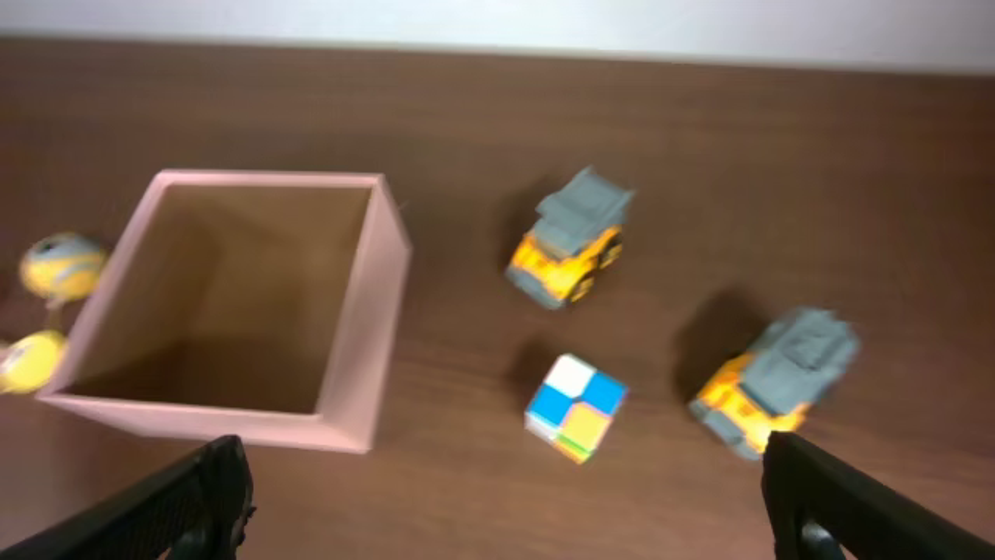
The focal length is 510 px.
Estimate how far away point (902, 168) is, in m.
0.481
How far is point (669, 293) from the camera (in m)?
0.432
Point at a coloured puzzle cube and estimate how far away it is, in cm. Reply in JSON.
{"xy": [576, 405], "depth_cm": 34.1}
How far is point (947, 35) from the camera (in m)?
0.510
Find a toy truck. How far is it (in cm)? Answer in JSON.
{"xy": [571, 243], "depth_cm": 38.6}
